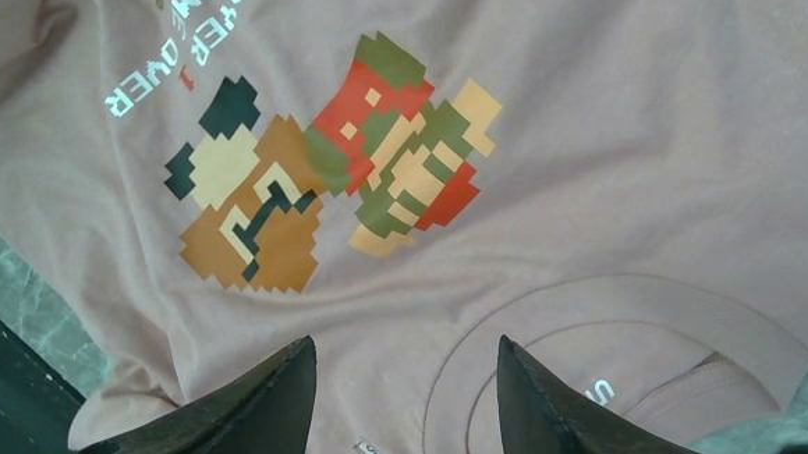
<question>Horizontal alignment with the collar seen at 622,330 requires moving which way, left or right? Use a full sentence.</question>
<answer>Relative to the gripper, the collar seen at 622,330 is on the right.</answer>
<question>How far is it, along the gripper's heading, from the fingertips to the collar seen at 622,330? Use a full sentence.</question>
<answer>Along where the gripper points, the separation between its tips and the collar seen at 622,330 is 0.063 metres.</answer>
